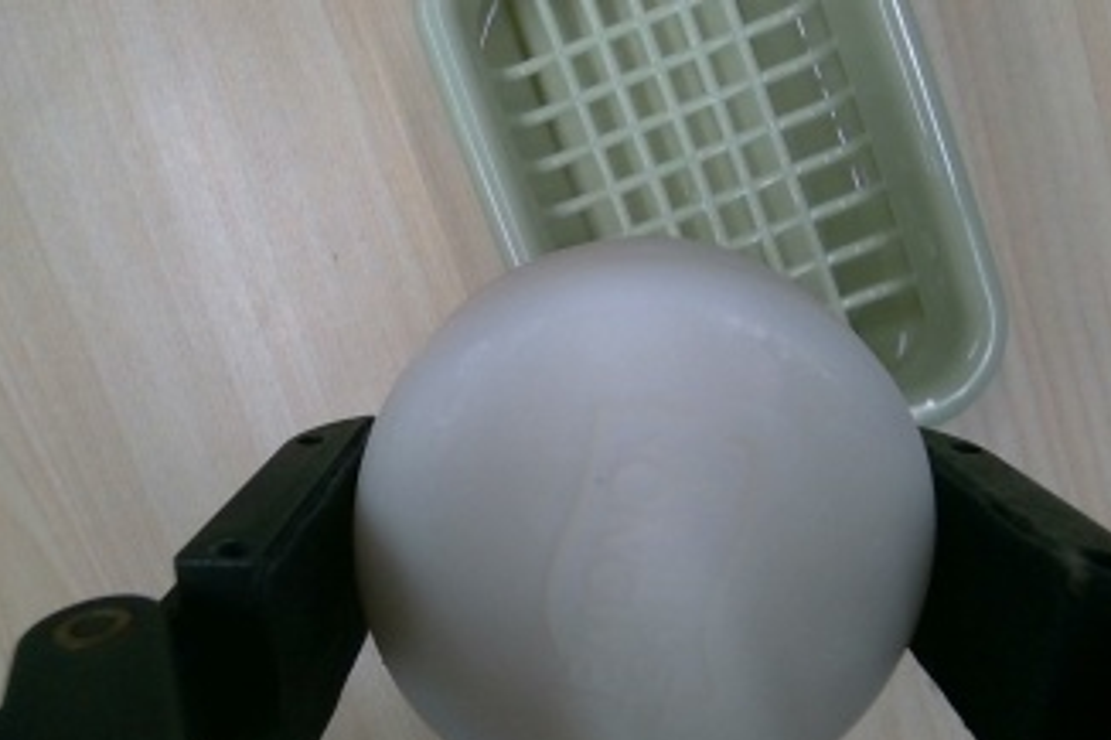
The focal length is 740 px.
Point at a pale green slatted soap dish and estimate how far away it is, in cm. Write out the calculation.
Pixel: (724, 124)
Endpoints: (492, 211), (976, 211)
Apparent size = 976 − 492 = 484 px
True size ≈ 9.1 cm
Depth = focal length × true size ÷ apparent size = 740 × 9.1 ÷ 484 = 13.9 cm
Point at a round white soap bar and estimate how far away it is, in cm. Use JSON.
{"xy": [645, 496], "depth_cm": 7.0}
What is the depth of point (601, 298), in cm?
7.0
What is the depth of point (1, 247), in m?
0.173
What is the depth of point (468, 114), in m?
0.135
